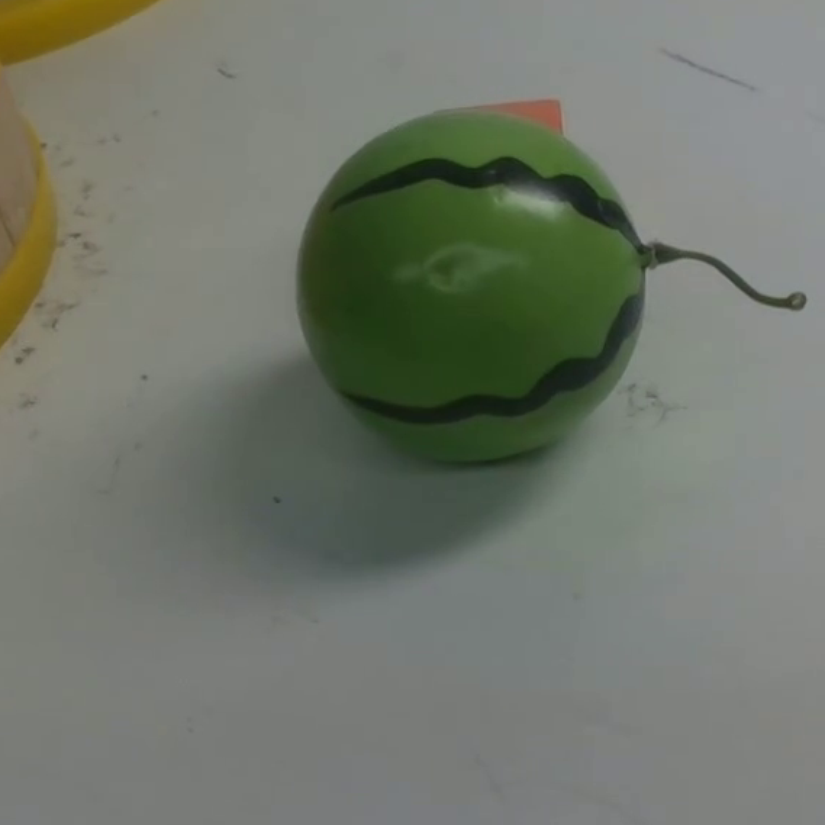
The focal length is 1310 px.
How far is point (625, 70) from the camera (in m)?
0.422
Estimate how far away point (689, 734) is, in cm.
24.4
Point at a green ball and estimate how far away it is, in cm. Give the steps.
Pixel: (471, 271)
Edges: (347, 161), (593, 407)
Span in pixels = √((593 − 347)² + (407 − 161)²) = 348 px
Real span ≈ 7.2 cm
Depth = focal length × real span / span in pixels = 1310 × 7.2 / 348 = 27.1 cm
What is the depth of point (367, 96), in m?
0.430
